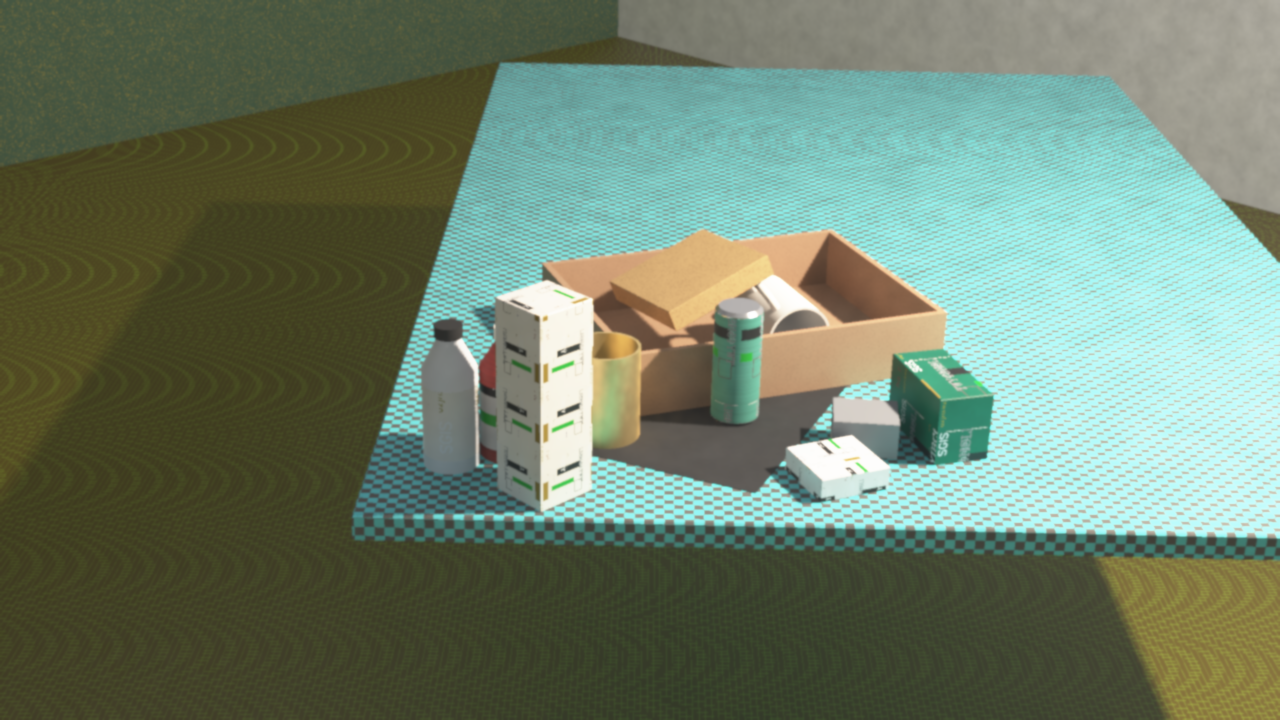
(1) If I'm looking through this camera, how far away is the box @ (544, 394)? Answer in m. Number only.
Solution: 1.70
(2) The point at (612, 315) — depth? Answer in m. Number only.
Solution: 2.21
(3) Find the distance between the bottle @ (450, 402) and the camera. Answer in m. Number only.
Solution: 1.78
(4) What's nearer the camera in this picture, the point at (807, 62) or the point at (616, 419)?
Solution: point at (616, 419)
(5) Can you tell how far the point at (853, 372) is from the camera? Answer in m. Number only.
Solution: 2.03
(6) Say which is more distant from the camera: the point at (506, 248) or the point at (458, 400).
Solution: point at (506, 248)
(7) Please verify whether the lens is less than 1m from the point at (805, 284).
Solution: Nope
